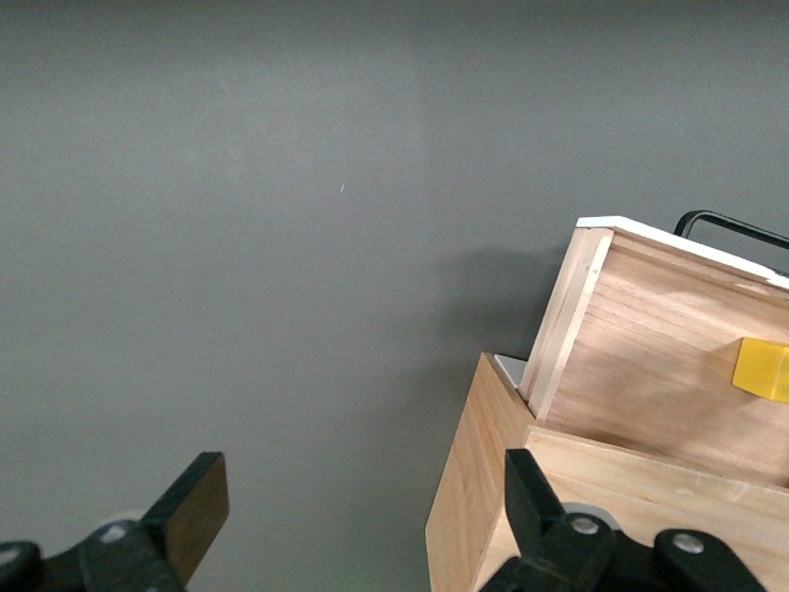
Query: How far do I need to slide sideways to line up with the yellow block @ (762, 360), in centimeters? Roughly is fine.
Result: From here, 35 centimeters right.
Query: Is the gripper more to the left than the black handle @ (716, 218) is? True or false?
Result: true
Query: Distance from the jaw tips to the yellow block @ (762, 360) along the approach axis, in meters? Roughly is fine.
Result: I'd say 0.28 meters.
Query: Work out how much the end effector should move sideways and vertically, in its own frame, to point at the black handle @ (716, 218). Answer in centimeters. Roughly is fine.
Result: Move 29 centimeters right and 11 centimeters up.
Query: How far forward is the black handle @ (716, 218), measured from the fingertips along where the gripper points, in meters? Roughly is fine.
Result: Still 0.26 meters.
